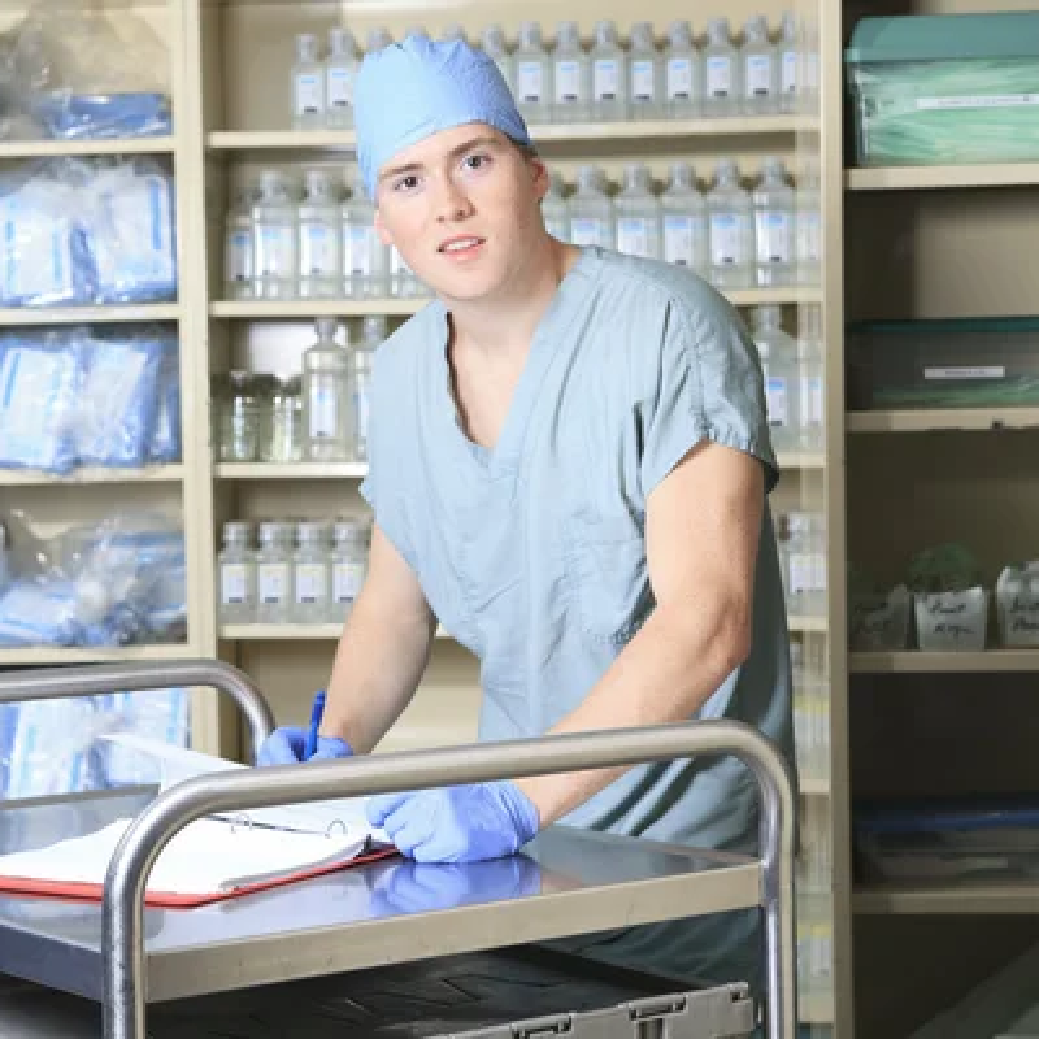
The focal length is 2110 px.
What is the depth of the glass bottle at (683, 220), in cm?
377.3
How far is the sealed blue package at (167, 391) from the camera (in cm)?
388.7
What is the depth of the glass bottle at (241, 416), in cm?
388.1
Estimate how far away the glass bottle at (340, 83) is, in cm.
384.6
